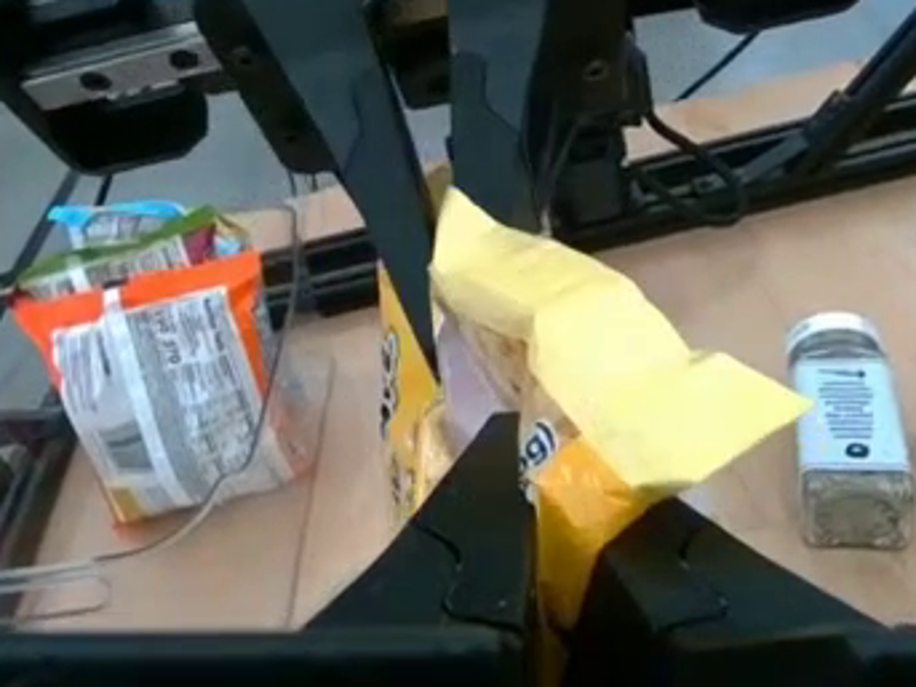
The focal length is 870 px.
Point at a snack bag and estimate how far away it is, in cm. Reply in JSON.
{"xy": [150, 346], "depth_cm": 42.1}
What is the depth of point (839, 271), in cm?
50.6
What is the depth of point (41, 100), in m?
0.18
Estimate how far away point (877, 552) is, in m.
0.36
